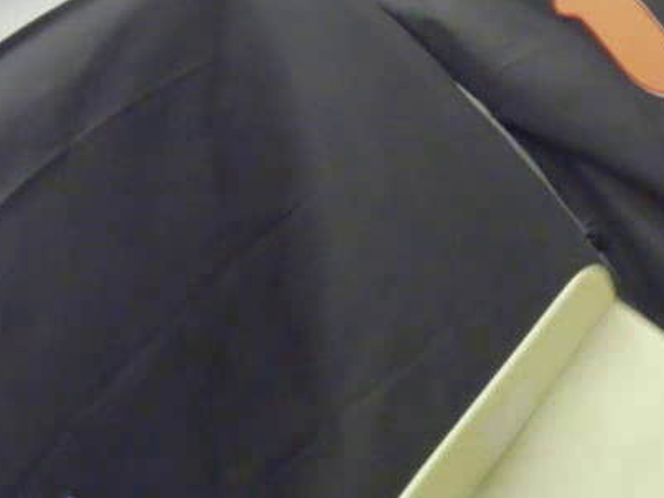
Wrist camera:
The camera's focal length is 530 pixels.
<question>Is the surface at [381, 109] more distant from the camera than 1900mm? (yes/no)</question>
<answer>no</answer>
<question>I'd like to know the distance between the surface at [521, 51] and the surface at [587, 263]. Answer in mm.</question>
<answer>440mm</answer>
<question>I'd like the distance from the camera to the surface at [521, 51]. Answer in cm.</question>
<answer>80cm</answer>
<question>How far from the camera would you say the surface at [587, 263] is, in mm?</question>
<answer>844mm</answer>
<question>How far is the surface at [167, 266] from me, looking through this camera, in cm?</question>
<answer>81cm</answer>
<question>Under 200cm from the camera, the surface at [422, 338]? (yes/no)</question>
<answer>yes</answer>
